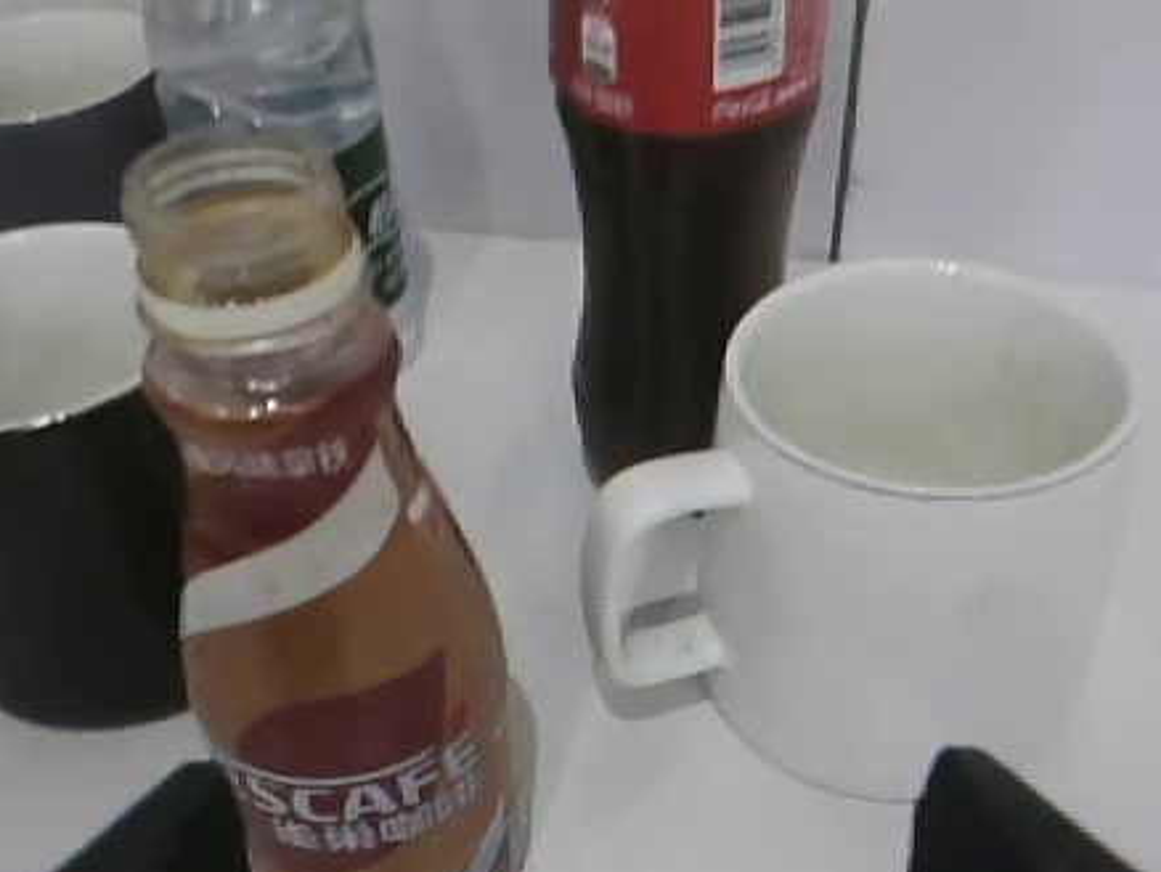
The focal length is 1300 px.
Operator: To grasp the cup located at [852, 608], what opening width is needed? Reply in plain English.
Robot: The true width of the cup located at [852, 608] is 3.9 inches.
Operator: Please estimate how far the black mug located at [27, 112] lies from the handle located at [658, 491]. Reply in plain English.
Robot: Measured point to point, the black mug located at [27, 112] and the handle located at [658, 491] are 10.3 inches apart.
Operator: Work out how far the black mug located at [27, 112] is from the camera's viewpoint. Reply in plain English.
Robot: The black mug located at [27, 112] appears at a camera distance of 15.4 inches.
